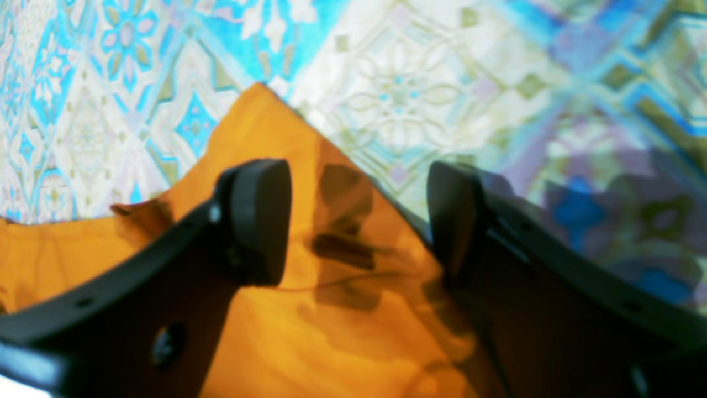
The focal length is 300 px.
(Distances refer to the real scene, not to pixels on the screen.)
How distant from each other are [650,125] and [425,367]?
11.1 centimetres

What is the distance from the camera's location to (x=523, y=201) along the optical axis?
0.340 feet

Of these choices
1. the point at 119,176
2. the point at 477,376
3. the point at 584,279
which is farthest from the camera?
the point at 119,176

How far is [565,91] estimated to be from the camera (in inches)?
3.80

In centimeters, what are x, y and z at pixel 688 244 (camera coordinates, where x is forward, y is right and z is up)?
(8.6, 9.8, -1.3)

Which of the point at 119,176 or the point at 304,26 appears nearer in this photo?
the point at 304,26

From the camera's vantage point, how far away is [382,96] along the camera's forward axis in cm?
12.2

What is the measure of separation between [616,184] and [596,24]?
0.161 feet

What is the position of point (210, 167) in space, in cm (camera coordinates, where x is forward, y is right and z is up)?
(16.3, -7.7, 1.8)

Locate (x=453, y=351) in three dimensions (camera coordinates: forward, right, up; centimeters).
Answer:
(11.3, 3.8, -5.7)

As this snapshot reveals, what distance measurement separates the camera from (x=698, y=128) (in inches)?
3.28

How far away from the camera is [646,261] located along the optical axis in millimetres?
90

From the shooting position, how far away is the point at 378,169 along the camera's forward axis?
0.413 feet

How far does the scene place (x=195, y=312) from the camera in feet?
0.235

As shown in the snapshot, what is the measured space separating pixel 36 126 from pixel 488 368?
1.234ft

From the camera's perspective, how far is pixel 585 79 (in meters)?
0.094

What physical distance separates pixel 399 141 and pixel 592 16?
0.070 m

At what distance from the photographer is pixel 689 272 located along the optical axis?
0.086 metres

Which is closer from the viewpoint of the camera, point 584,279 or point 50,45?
point 584,279

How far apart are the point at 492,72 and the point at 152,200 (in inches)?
7.66

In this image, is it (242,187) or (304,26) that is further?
(304,26)

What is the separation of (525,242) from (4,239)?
463 millimetres

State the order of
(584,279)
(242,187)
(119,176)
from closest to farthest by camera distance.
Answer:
(584,279) → (242,187) → (119,176)
